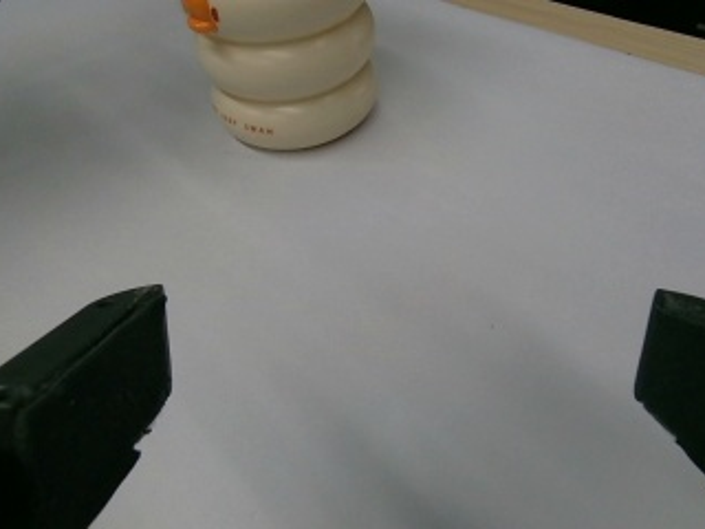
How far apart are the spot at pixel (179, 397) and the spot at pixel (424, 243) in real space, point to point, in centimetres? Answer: 12.6 centimetres
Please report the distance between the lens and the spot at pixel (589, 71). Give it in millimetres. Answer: 310 millimetres
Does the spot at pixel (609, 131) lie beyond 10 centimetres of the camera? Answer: yes
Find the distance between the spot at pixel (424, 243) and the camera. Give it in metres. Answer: 0.228 metres
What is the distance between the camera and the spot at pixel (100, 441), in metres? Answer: 0.068 metres
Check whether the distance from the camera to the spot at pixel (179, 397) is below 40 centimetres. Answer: yes
